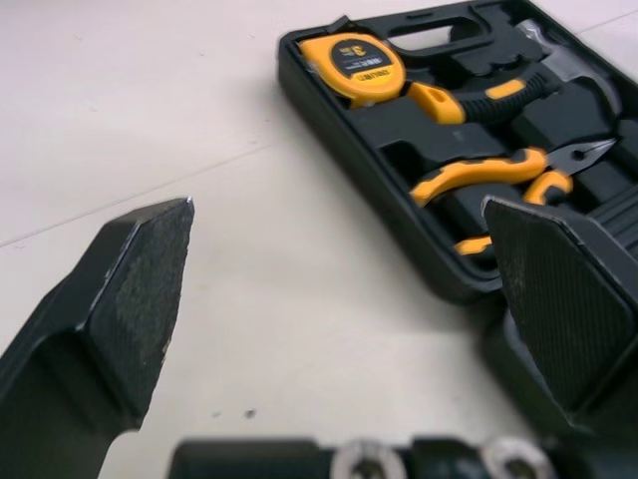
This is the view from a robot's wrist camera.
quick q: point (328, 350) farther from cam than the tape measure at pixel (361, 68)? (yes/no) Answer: no
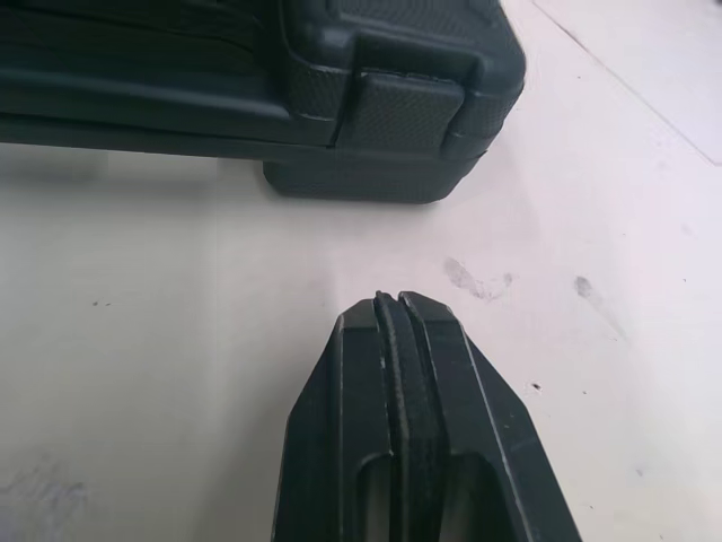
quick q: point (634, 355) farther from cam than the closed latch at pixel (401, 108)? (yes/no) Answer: yes
